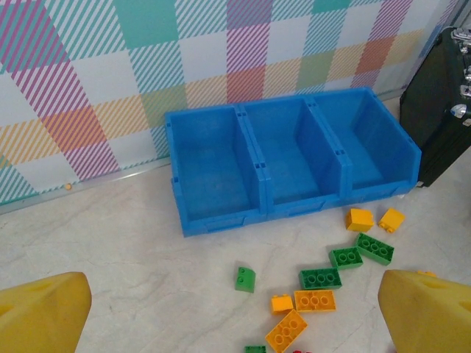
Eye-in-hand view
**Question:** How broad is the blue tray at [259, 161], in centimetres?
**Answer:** 25.0 cm

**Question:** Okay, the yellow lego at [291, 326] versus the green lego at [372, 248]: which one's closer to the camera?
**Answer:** the yellow lego

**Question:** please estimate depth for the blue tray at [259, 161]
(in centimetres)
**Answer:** 51.4 cm

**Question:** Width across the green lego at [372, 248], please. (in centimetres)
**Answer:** 3.7 cm

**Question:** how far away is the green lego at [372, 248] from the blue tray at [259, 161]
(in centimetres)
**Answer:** 25.5 cm

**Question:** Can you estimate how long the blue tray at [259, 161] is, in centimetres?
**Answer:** 45.9 cm

